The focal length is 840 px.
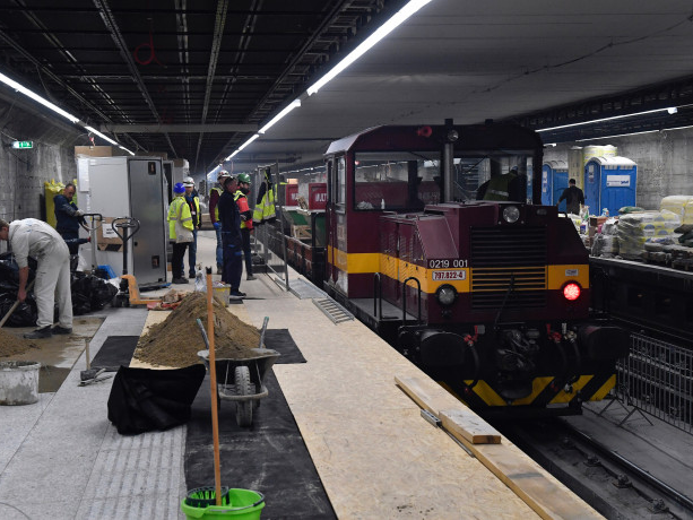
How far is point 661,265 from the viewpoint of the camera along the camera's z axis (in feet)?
41.2

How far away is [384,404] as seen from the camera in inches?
257

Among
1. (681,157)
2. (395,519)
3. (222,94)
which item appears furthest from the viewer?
(681,157)

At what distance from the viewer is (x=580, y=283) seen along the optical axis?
8.41 m

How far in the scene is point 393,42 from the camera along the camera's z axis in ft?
43.5

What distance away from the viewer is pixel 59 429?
6.16m

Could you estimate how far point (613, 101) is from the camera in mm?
21056

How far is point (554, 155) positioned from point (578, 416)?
89.9ft

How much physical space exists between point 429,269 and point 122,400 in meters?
3.29

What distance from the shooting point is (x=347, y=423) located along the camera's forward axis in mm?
6059

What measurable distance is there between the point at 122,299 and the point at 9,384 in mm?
5738

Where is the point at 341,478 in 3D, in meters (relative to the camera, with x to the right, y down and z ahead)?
(-0.03, 1.29, 4.93)

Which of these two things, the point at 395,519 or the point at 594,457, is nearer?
the point at 395,519

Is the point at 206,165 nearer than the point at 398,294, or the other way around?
the point at 398,294

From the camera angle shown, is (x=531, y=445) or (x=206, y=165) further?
(x=206, y=165)

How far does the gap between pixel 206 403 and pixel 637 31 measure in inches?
373

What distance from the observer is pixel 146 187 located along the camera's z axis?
1494cm

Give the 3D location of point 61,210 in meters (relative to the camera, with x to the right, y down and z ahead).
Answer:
(-5.00, -0.86, 14.76)

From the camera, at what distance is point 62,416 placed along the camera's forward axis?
255 inches

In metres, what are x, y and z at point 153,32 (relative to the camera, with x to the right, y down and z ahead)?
(-2.45, -2.88, 10.64)

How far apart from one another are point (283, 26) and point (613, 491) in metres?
6.74

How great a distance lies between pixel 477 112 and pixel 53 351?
1872 cm

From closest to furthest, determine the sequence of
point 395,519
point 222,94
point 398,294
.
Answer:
1. point 395,519
2. point 398,294
3. point 222,94
